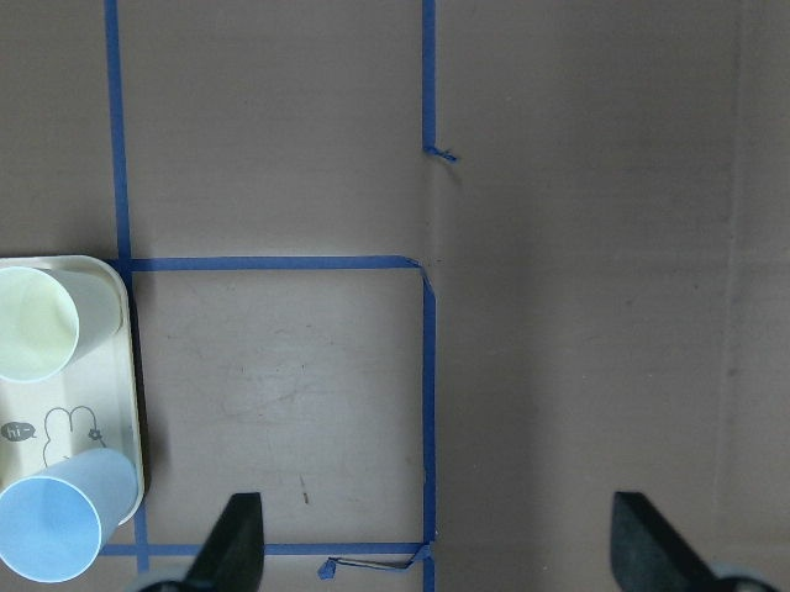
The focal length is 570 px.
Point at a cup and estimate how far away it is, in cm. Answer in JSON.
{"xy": [62, 512], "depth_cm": 44.9}
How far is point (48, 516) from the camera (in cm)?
43.8
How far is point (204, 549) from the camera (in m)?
0.117
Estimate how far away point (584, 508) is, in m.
0.474
